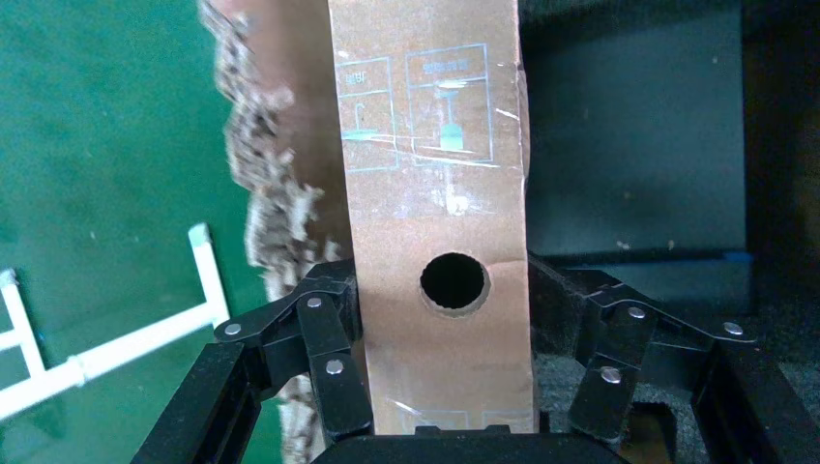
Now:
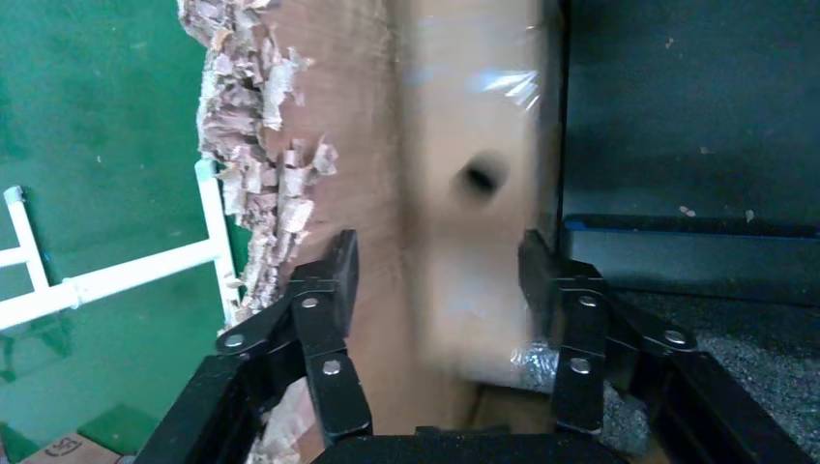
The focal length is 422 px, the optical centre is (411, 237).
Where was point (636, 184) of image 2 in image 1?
[576, 225]
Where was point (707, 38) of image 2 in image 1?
[615, 107]
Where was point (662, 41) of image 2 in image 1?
[581, 110]
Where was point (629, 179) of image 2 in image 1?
[570, 221]
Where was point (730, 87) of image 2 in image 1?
[638, 144]
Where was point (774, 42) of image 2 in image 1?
[664, 109]
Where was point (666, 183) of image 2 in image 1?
[600, 223]
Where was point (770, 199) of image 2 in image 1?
[683, 231]
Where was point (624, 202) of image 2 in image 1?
[568, 241]
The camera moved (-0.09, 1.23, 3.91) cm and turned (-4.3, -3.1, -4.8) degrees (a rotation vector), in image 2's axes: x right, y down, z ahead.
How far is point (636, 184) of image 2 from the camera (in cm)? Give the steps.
In image 1: (576, 225)
Lens distortion: small
With the camera's turn undone = (576, 225) rotated by (4.3, 3.1, 4.8) degrees = (605, 208)
Parallax in x = 605 - 636 = -31 px
Pixels from centre = 605 - 411 = 194 px
Depth = (focal length * move right - pixels from centre * move ahead) / parallax = (422 * (-0.09) - 194 * 3.91) / (-31) = (-37.98 - 758.54) / (-31) = -796.52 / (-31) = 25.7 cm
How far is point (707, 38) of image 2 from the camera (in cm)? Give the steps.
In image 1: (615, 107)
Lens distortion: small
With the camera's turn undone = (615, 107) rotated by (4.3, 3.1, 4.8) degrees = (662, 87)
Parallax in y = 87 - 38 = 49 px
Pixels from centre = 87 - 237 = -150 px
Depth = (focal length * move down - pixels from centre * move ahead) / parallax = (422 * 1.23 - (-150) * 3.91) / 49 = (519.06 - (-586.5)) / 49 = 1105.56 / 49 = 22.6 cm
